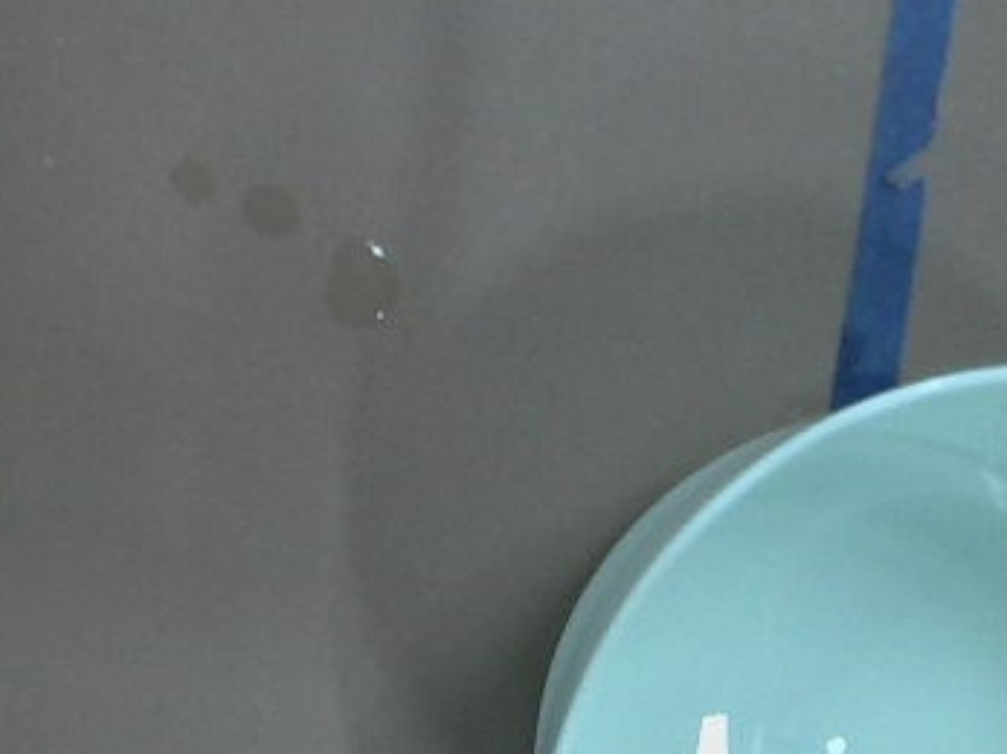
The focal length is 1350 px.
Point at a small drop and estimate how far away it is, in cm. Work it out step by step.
Position in the image: (367, 285)
Edge pixels: (362, 239), (362, 326)
Size in the image = 326 − 239 = 87 px
True size ≈ 1.2 cm
Distance from the camera = focal length × true size ÷ size in the image = 1350 × 1.2 ÷ 87 = 18.6 cm
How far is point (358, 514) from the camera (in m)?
0.196
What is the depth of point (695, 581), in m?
0.198
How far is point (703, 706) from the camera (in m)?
0.203
